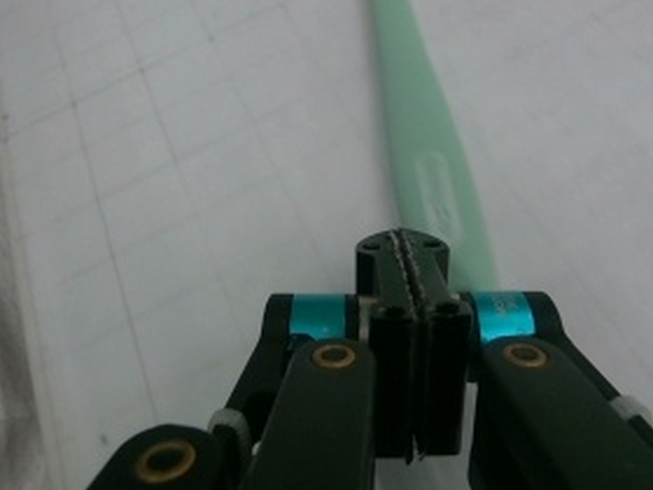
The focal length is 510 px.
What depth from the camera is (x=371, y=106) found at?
5.35 inches

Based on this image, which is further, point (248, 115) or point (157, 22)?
point (157, 22)

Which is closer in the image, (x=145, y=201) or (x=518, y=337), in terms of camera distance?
(x=518, y=337)

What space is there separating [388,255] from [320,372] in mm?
30

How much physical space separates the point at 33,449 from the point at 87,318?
118mm

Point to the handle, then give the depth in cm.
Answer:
(423, 127), 12.9 cm

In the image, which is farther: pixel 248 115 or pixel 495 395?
pixel 248 115

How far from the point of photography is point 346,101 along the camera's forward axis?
0.138 meters

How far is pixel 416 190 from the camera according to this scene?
0.401ft

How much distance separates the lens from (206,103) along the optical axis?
0.488 ft

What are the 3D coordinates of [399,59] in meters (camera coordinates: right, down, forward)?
(0.020, -0.051, 0.140)

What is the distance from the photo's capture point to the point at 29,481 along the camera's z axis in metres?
0.203

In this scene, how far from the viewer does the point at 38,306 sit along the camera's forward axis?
0.429 feet

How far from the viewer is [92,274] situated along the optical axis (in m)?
0.132

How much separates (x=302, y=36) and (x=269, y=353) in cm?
11.1

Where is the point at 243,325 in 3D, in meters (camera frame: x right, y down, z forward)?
(-0.019, 0.019, 0.117)

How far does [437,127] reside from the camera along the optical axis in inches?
5.05
